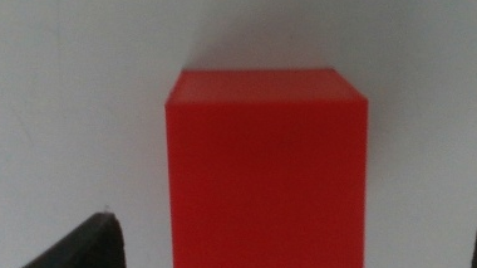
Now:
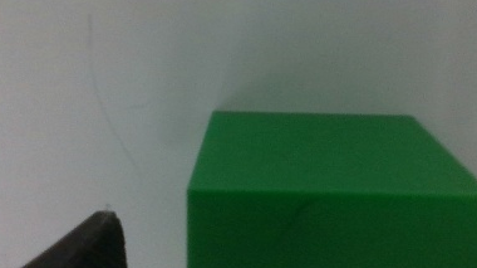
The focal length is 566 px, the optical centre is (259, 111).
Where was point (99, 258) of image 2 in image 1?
on the gripper
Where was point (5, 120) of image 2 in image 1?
out of view
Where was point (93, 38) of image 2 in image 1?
out of view
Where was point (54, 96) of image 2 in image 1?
out of view
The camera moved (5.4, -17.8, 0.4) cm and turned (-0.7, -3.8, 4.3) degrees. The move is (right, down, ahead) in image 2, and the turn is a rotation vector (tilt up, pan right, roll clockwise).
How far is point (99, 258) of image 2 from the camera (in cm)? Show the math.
In image 1: it moves with the camera, so can't triangulate
Depth ~ 10.6 cm
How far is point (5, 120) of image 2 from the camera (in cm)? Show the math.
In image 1: out of view, so can't triangulate
Depth ~ 13.8 cm
